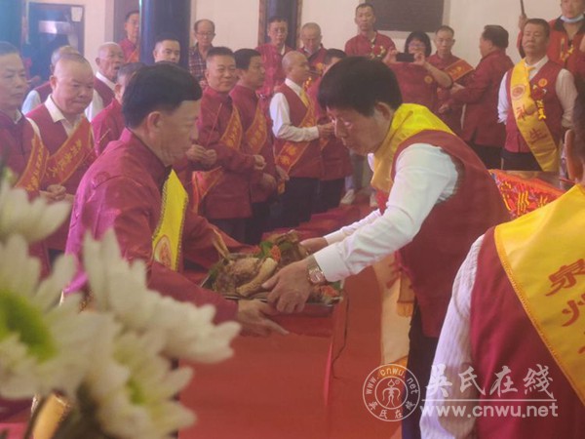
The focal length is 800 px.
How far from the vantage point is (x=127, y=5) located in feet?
26.2

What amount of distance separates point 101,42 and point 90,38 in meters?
0.12

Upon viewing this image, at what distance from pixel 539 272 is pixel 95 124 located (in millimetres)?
2649

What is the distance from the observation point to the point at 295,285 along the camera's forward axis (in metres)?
1.77

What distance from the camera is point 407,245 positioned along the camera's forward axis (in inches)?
73.0

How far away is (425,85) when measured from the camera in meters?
6.74

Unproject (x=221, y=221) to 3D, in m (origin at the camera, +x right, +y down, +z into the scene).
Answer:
(-0.37, 0.01, 4.17)

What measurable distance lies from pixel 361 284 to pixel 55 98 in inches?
55.8

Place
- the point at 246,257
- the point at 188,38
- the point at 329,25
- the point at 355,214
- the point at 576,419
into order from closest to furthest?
the point at 576,419 → the point at 246,257 → the point at 188,38 → the point at 355,214 → the point at 329,25

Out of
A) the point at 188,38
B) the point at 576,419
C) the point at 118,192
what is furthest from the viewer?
the point at 188,38

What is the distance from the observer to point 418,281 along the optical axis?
1.88 m

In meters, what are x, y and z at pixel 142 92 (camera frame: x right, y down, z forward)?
(-0.32, -0.27, 1.71)

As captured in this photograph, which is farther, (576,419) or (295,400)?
(295,400)

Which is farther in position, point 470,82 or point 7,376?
point 470,82

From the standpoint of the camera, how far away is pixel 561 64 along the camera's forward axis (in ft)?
18.4

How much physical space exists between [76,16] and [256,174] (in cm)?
445

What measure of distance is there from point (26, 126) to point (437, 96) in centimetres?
473

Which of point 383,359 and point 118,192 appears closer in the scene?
point 118,192

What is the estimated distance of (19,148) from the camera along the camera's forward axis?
2816mm

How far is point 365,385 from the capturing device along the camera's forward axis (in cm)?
224

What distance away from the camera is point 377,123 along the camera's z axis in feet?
6.26

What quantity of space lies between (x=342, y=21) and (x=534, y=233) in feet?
24.4

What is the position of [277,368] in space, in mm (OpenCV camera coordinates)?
(-42, 416, 2248)
